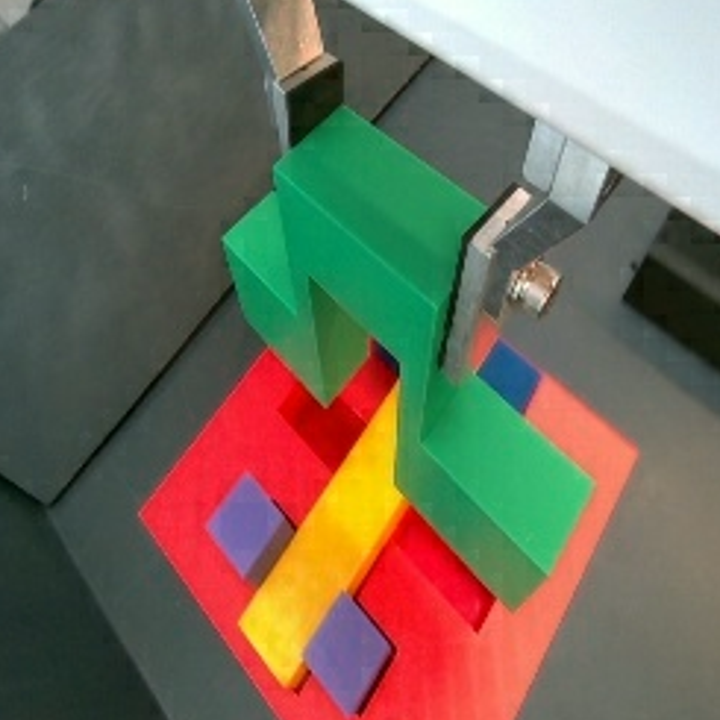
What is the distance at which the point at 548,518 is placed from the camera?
16.0cm

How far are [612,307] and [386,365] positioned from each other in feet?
0.689

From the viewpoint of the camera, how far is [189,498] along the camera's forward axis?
29.8 centimetres

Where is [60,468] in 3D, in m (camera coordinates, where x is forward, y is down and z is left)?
(0.355, 0.064, 0.236)

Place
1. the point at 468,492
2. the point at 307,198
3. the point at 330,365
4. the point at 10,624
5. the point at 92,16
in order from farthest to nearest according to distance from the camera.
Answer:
the point at 92,16
the point at 10,624
the point at 330,365
the point at 468,492
the point at 307,198

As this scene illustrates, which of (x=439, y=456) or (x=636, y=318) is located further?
(x=636, y=318)

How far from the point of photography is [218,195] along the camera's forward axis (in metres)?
0.403

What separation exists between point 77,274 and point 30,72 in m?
0.110

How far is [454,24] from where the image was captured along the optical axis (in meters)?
0.073

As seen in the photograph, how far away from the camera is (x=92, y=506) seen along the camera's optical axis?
357 millimetres

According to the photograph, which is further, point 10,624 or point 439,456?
point 10,624

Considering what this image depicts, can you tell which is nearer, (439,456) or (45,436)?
(439,456)

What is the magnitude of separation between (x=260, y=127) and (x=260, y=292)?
24.3 centimetres

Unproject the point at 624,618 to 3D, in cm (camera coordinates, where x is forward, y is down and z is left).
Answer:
(30.5, 12.9, -17.6)

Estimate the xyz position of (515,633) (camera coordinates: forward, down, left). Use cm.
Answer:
(25.9, 11.6, -8.8)

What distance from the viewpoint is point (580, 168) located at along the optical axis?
0.092 meters

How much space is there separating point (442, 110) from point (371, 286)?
399 mm

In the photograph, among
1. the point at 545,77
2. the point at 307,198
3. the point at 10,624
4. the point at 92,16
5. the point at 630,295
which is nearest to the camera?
the point at 545,77

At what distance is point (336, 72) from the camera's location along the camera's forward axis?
154 millimetres

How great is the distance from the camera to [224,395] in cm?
38.5

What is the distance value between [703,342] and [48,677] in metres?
0.480

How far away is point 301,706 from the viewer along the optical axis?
25.2cm

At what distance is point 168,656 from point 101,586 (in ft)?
0.226
